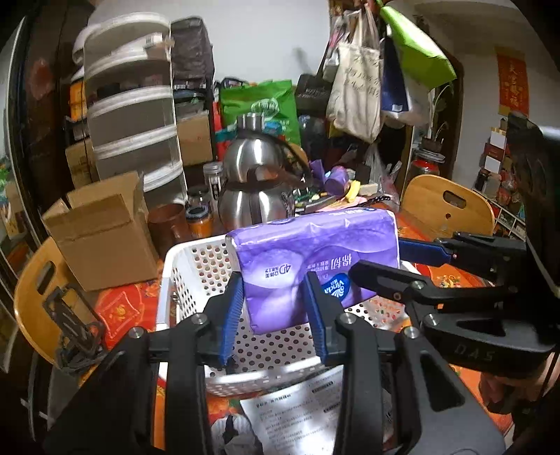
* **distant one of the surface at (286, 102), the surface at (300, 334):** The surface at (286, 102)
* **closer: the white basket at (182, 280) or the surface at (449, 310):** The surface at (449, 310)
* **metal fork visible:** No
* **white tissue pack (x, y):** No white tissue pack in this image
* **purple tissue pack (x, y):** (315, 266)
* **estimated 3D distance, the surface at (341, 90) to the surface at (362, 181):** 368 mm
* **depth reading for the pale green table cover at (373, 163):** Not in this picture
